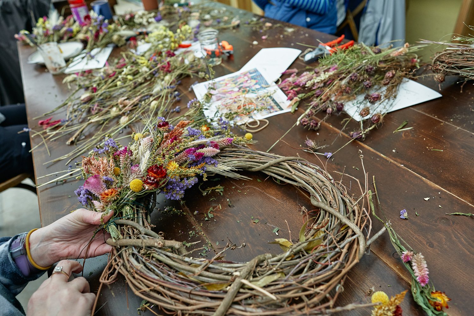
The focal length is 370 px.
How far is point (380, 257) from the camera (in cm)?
53.9
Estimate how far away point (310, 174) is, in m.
0.63
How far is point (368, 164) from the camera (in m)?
0.68
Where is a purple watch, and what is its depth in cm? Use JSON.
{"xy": [21, 256], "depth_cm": 59.6}
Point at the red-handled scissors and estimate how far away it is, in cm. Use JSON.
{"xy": [327, 49], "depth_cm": 100.2}
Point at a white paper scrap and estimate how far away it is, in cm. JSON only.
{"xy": [399, 103], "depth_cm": 81.0}
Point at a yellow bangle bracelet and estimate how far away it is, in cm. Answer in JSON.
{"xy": [30, 253], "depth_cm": 59.2}
